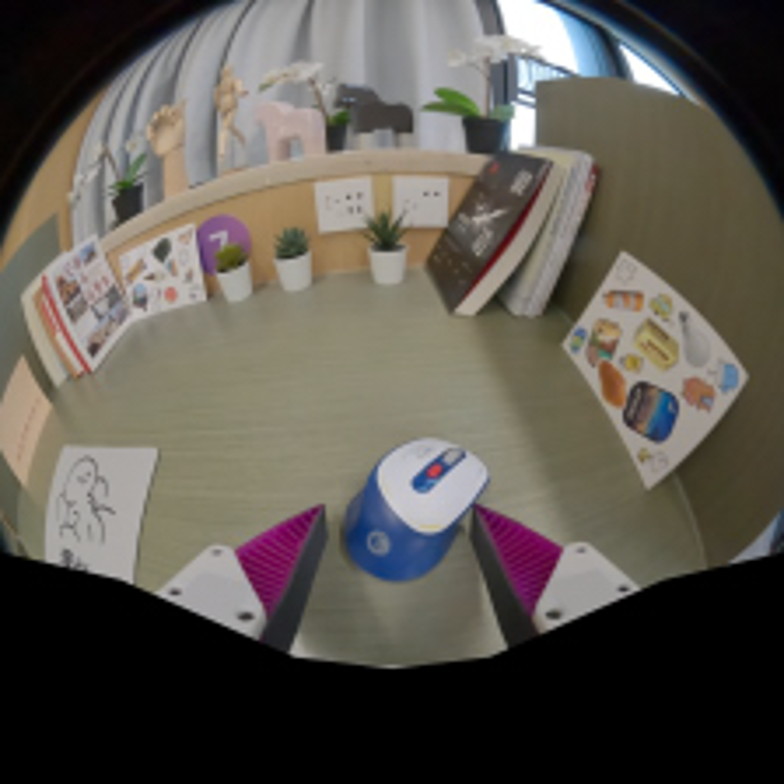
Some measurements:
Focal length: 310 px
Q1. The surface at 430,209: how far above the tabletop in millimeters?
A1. 105 mm.

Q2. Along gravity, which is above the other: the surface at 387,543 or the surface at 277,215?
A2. The surface at 277,215.

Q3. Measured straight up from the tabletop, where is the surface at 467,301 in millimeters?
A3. 22 mm.

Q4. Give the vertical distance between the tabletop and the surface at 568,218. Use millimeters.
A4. 148 mm.

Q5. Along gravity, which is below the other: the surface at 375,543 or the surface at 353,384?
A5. The surface at 353,384.

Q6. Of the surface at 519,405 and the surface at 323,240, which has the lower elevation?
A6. The surface at 519,405.

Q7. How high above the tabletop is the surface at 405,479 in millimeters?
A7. 65 mm.

